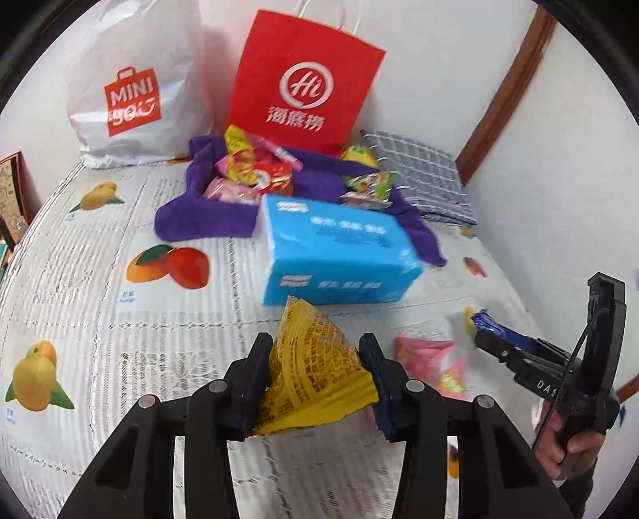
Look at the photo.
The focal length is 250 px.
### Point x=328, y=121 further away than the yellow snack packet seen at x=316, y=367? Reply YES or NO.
YES.

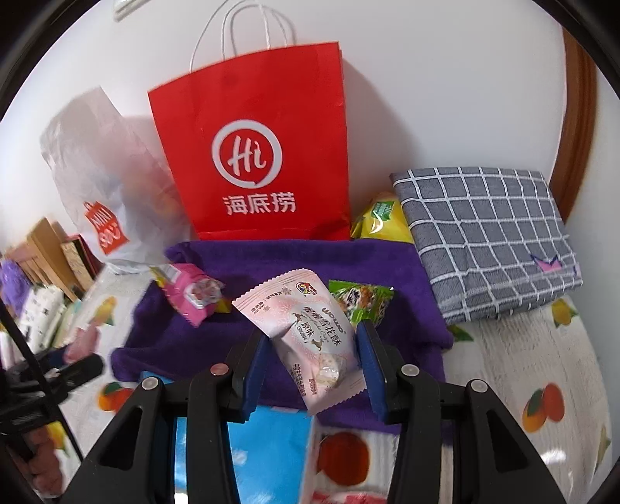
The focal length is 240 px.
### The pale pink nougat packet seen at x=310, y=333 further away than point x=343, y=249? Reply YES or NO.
NO.

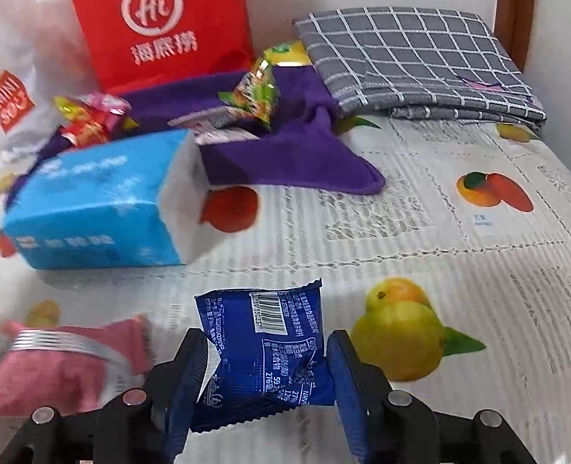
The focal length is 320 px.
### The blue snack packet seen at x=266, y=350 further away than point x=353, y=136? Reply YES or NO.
NO.

